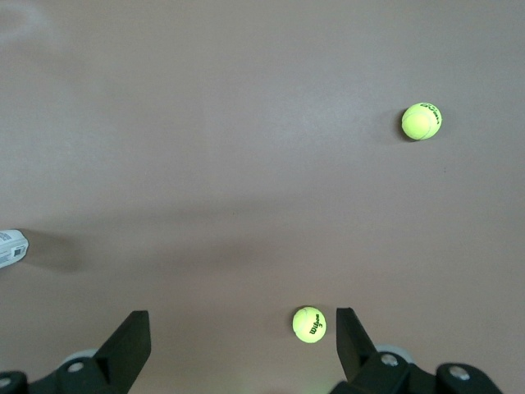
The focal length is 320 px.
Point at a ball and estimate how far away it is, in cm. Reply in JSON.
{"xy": [308, 324], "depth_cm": 63.1}
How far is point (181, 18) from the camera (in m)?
0.610
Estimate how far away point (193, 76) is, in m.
0.624
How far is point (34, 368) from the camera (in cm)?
72.8
